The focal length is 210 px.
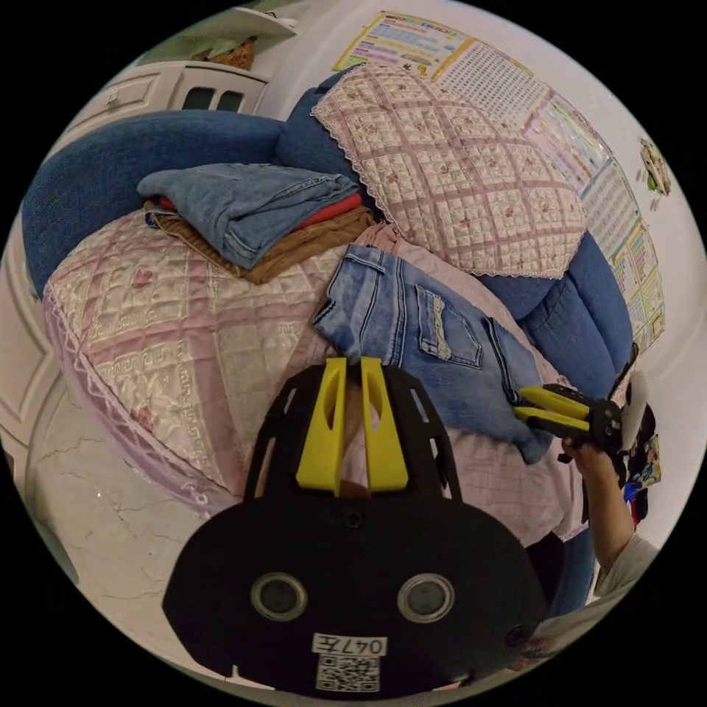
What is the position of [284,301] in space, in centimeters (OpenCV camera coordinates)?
(-10.2, -8.2, 27.2)

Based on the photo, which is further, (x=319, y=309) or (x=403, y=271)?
(x=403, y=271)

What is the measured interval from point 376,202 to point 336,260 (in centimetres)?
35.7

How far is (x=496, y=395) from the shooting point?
34.9 cm

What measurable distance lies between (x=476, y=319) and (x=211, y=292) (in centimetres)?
57.6

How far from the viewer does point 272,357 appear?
218 millimetres

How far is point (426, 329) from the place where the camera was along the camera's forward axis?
348mm

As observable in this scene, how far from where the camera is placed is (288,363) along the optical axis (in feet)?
0.734

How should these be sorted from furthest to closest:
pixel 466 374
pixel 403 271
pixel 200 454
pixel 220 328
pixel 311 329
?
pixel 403 271 → pixel 466 374 → pixel 311 329 → pixel 220 328 → pixel 200 454

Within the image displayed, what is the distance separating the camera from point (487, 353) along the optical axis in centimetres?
42.3

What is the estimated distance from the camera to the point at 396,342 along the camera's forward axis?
0.291 meters

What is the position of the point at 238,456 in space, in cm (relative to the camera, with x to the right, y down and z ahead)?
(-10.9, 8.7, 15.8)

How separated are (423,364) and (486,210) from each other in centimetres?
63.8

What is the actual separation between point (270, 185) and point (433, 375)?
0.412 meters

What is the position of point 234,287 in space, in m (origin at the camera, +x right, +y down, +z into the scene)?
(-0.173, -0.102, 0.251)

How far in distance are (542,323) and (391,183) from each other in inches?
34.00

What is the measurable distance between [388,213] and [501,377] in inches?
22.97

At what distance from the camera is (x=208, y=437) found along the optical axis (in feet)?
0.506

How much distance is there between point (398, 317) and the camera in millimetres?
331

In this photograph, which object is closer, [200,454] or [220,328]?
[200,454]

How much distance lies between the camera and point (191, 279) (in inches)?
8.60

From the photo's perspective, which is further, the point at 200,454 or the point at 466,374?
the point at 466,374

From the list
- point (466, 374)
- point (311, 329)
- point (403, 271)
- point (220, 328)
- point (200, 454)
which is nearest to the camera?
point (200, 454)
